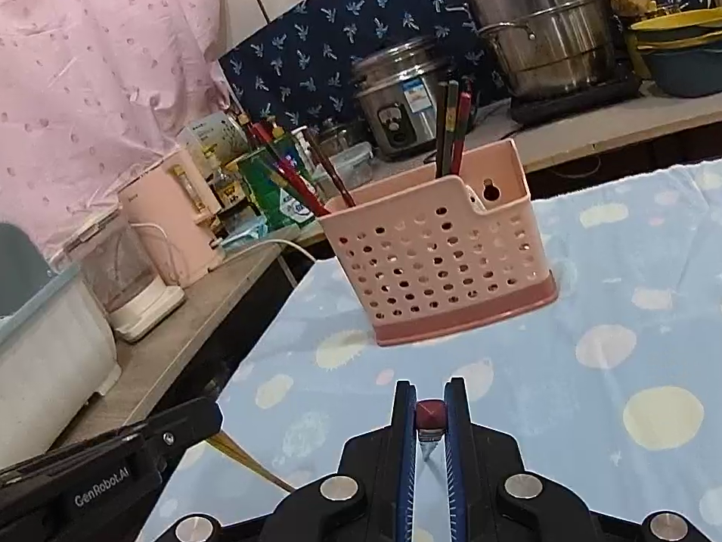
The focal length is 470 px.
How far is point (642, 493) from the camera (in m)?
0.228
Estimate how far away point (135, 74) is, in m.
0.991
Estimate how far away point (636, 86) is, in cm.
81.1
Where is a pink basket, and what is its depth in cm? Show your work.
Pixel: (447, 254)
Endpoints: (350, 280), (534, 218)
Size in the image = sqrt((534 - 350)**2 + (280 - 218)**2) = 194 px
Actual size ~ 17.8 cm
Distance from the camera = focal length * actual size / size in the image = 470 * 17.8 / 194 = 43.1 cm
